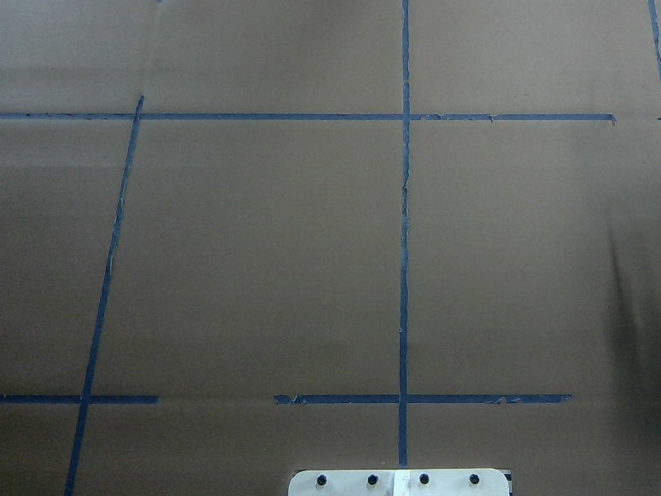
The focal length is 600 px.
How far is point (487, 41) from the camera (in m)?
0.944
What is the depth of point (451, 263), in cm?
82.1
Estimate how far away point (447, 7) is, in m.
0.973
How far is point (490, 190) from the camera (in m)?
0.855
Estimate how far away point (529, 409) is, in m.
0.754
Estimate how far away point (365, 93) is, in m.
0.908
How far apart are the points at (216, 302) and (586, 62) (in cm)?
65.2
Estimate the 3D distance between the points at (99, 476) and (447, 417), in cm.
42.7
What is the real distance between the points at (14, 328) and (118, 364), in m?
0.155
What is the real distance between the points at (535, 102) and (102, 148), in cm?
64.4
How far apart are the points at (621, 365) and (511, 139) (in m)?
0.347
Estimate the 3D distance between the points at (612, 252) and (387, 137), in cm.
36.0
